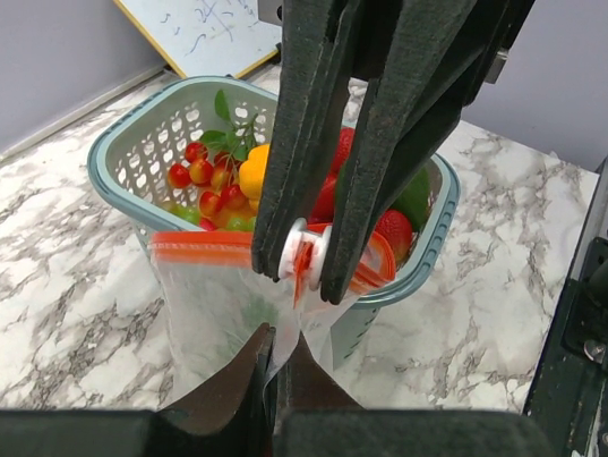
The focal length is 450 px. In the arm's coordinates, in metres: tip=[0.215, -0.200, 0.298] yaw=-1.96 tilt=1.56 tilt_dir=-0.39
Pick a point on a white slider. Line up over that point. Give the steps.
White slider: at (298, 235)
Where the gripper would land: (277, 333)
Error right in the picture ≈ 0.003 m
Error up in the picture ≈ -0.007 m, after correcting for the viewing angle (in raw pixels, the point is above the landing spot)
Picture right, in the arm's axes = (cos(yaw), sin(yaw)) = (cos(-1.96), sin(-1.96)) = (-0.379, -0.925)
Picture up, in the arm's axes = (-sin(yaw), cos(yaw)) = (0.925, -0.379)
Move = error right · picture right + error up · picture up = 0.003 · (-0.379, -0.925) + (-0.007) · (0.925, -0.379) = (-0.008, 0.000) m
New position = tip + move = (0.215, -0.200) + (-0.008, 0.000) = (0.207, -0.200) m
Length of the move = √((-0.008)² + 0.000²) = 0.008 m
Lined up to begin with (within 0.02 m)? 0.008 < 0.02, so yes
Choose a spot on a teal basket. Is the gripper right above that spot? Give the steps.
Teal basket: at (131, 155)
Where the gripper would land: (277, 333)
Error right in the picture ≈ -0.134 m
Error up in the picture ≈ 0.262 m
Picture right, in the arm's axes = (cos(yaw), sin(yaw)) = (cos(-1.96), sin(-1.96)) = (-0.379, -0.925)
Picture up, in the arm's axes = (-sin(yaw), cos(yaw)) = (0.925, -0.379)
Move = error right · picture right + error up · picture up = -0.134 · (-0.379, -0.925) + 0.262 · (0.925, -0.379) = (0.293, 0.025) m
New position = tip + move = (0.215, -0.200) + (0.293, 0.025) = (0.508, -0.175) m
Length of the move = √(0.293² + 0.025²) = 0.294 m
Lined up (within 0.02 m)? 0.294 ≥ 0.02, so no
